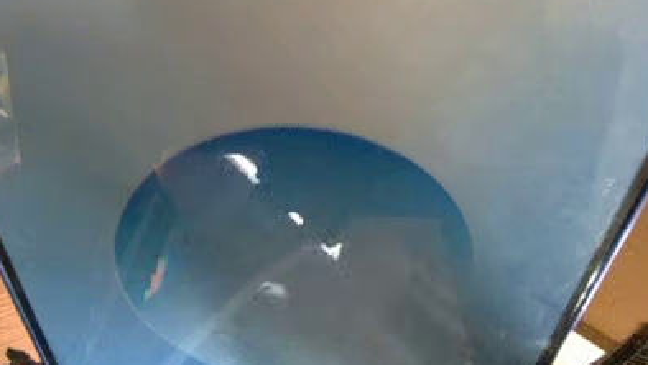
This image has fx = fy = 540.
I'm checking: pixel (454, 249) further than 4 centimeters from the camera? Yes or no? -> Yes
Estimate the camera's range to pixel (48, 87). [cm] -> ~6.2 centimeters
I'm checking: pixel (596, 122) further than 10 centimeters from the camera? Yes or no? -> No
I'd like the distance from the camera to pixel (237, 342). [cm] -> ~8.1 centimeters
Need depth of pixel (282, 35) from the camera. [cm] -> ~6.1 centimeters
What is the distance between the camera and pixel (441, 92), in cm? -> ~6.4 centimeters
Give the depth of pixel (255, 170) relative to the camera. [cm] -> ~6.8 centimeters
